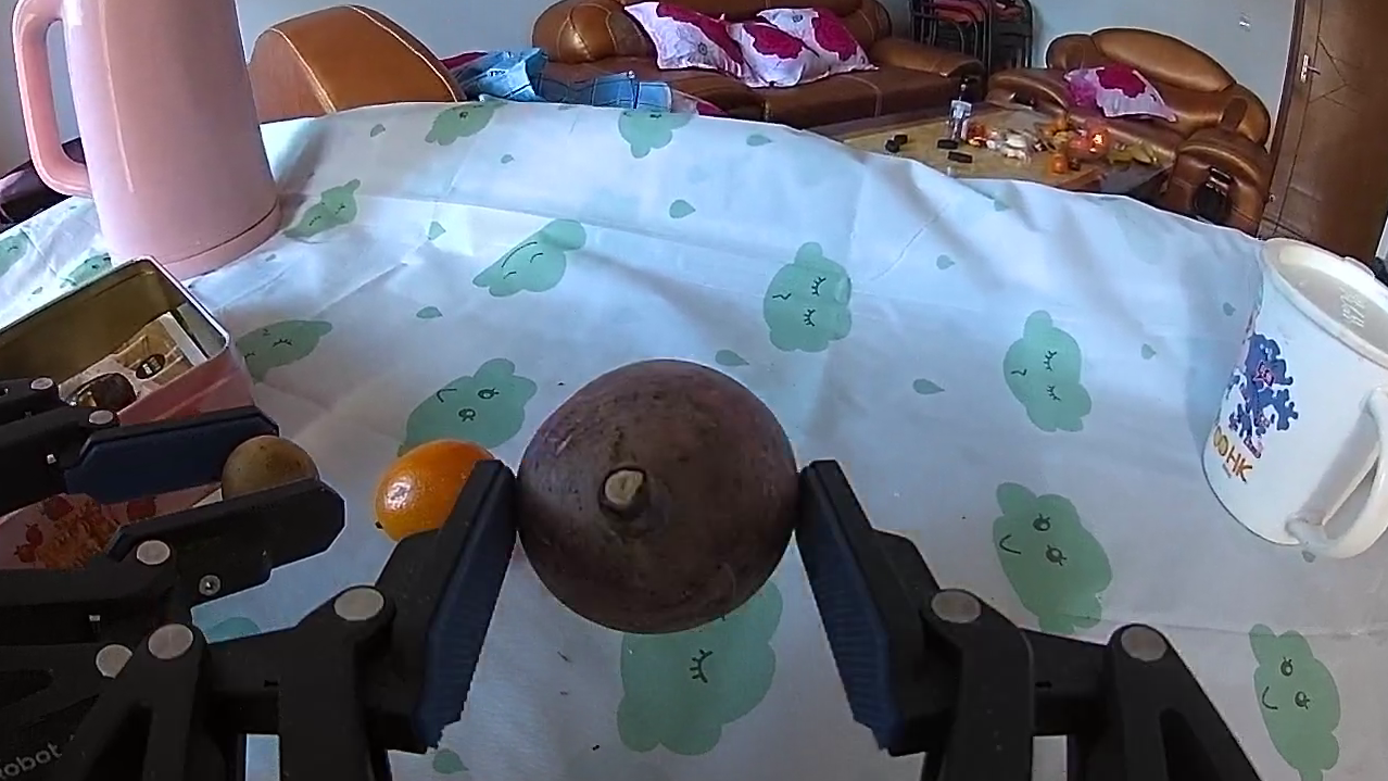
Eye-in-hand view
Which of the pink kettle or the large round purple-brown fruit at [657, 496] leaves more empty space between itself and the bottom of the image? The pink kettle
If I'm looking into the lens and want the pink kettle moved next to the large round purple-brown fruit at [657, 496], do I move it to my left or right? Left
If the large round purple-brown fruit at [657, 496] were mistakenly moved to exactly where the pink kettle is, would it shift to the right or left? Left
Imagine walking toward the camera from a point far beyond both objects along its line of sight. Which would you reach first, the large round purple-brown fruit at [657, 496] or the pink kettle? The pink kettle
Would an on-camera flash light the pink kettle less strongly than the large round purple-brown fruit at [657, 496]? Yes
